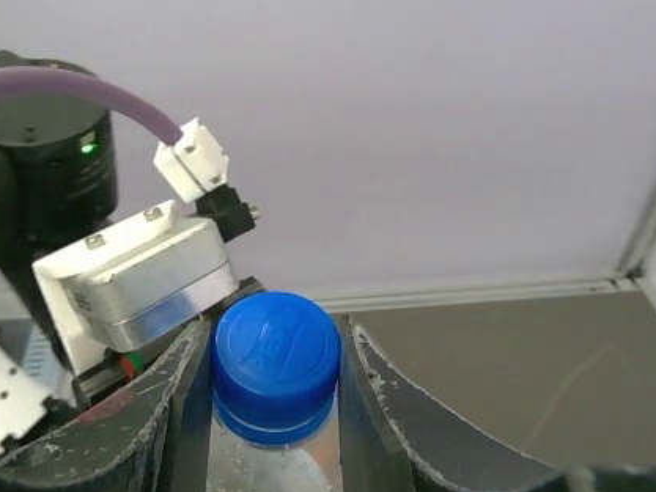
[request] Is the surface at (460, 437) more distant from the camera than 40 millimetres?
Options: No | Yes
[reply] Yes
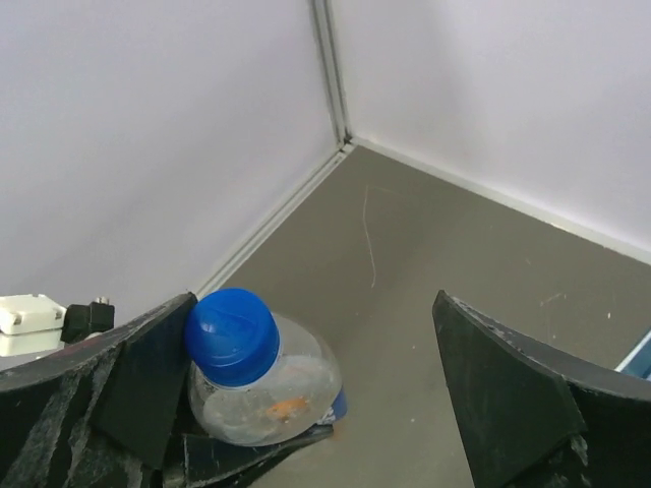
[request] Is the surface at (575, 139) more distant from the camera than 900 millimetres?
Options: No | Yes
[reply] No
